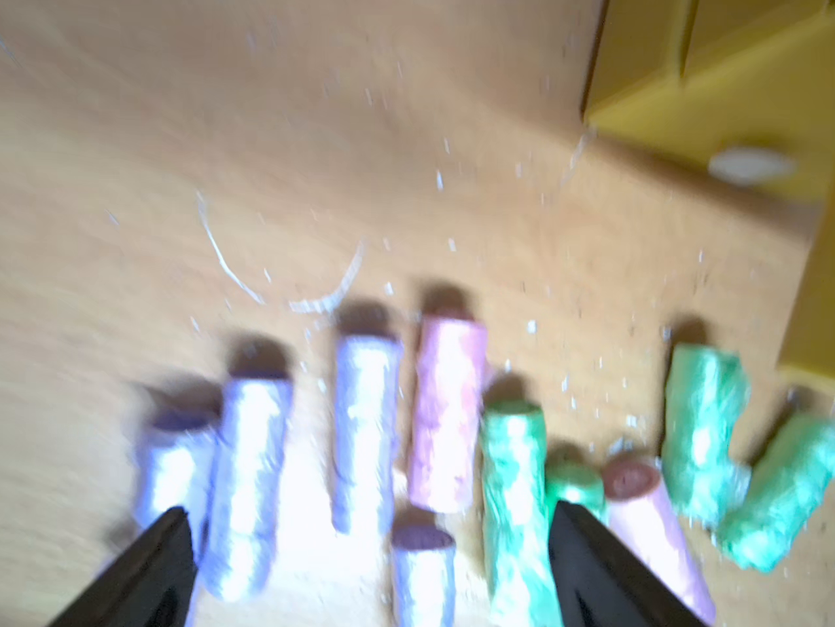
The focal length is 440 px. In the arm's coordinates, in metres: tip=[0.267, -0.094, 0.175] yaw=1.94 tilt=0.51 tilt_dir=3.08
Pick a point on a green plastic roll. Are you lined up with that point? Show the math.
Green plastic roll: pixel (815, 450)
Going straight down, the gripper lands at: (301, 365)
Gap right in the picture ≈ 0.339 m
Gap up in the picture ≈ -0.064 m
Picture right, in the arm's axes = (cos(yaw), sin(yaw)) = (cos(1.94), sin(1.94)) = (-0.361, 0.933)
Picture up, in the arm's axes = (-sin(yaw), cos(yaw)) = (-0.933, -0.361)
Move = gap right × picture right + gap up × picture up = 0.339 × (-0.361, 0.933) + (-0.064) × (-0.933, -0.361) = (-0.063, 0.339) m
Target = tip + move = (0.267, -0.094) + (-0.063, 0.339) = (0.204, 0.245) m
Distance to move = √((-0.063)² + 0.339²) = 0.345 m
Lined up (within 0.02 m)? 0.345 ≥ 0.02, so no
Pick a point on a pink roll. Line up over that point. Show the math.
Pink roll: pixel (452, 339)
Going straight down, the gripper lands at: (301, 365)
Gap right in the picture ≈ 0.080 m
Gap up in the picture ≈ 0.016 m
Picture right, in the arm's axes = (cos(yaw), sin(yaw)) = (cos(1.94), sin(1.94)) = (-0.361, 0.933)
Picture up, in the arm's axes = (-sin(yaw), cos(yaw)) = (-0.933, -0.361)
Move = gap right × picture right + gap up × picture up = 0.080 × (-0.361, 0.933) + 0.016 × (-0.933, -0.361) = (-0.044, 0.069) m
Target = tip + move = (0.267, -0.094) + (-0.044, 0.069) = (0.223, -0.025) m
Distance to move = √((-0.044)² + 0.069²) = 0.082 m
Lined up already (within 0.02 m)? 0.082 ≥ 0.02, so no
